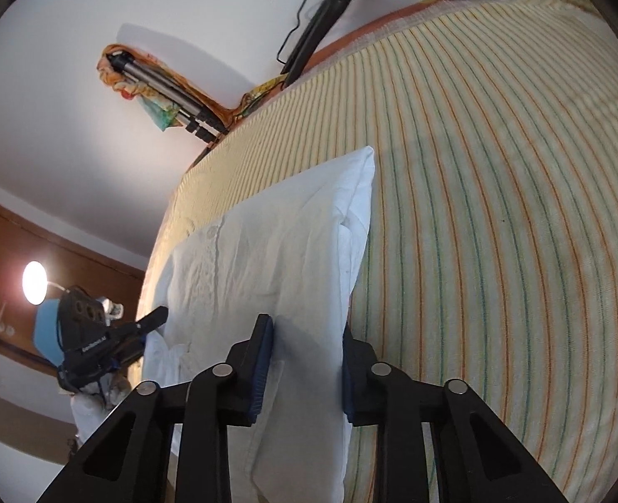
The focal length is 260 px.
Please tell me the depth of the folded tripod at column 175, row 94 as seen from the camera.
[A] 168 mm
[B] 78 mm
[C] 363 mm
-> C
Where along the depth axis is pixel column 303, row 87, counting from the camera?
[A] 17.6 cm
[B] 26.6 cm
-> B
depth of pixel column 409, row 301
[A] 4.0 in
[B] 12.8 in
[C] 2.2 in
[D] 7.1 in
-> A
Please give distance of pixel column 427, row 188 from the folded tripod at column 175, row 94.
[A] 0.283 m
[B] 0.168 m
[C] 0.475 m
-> C
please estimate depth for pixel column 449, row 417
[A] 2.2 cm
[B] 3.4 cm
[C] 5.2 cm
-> C
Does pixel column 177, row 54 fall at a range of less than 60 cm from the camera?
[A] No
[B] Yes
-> B
